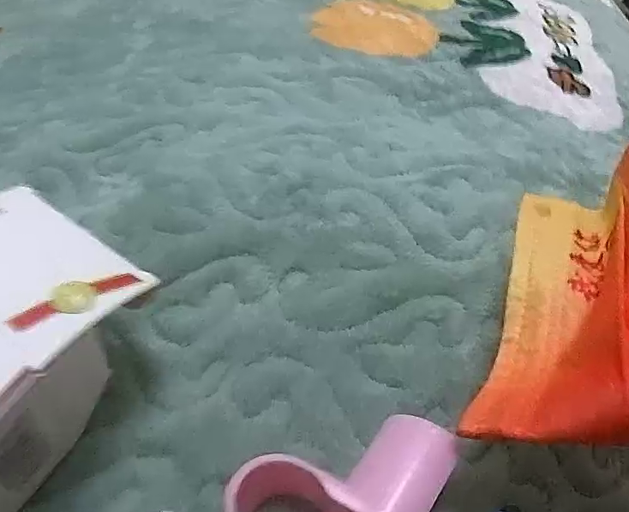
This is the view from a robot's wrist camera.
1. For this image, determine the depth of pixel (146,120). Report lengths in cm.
22 cm
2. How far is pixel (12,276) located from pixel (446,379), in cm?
12 cm
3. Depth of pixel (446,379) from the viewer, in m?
0.15 m
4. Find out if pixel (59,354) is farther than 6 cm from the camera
yep
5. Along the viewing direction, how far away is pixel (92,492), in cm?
12 cm
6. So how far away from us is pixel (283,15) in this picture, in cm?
31 cm
